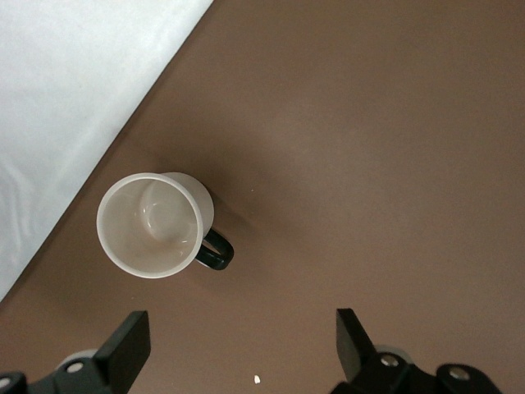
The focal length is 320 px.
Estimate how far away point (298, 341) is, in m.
0.381
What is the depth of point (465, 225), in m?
0.358
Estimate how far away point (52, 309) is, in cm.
38.3
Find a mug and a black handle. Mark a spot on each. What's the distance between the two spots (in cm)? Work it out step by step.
Mug: pixel (153, 217), depth ~ 36.5 cm
Black handle: pixel (216, 260), depth ~ 30.1 cm
Offset in the image plane ~ 9.0 cm
Depth offset = 36.5 - 30.1 = 6.4 cm
Straight-line distance = sqrt(offset in the image plane**2 + depth offset**2) = sqrt(9.0**2 + 6.4**2) = 11.0 cm
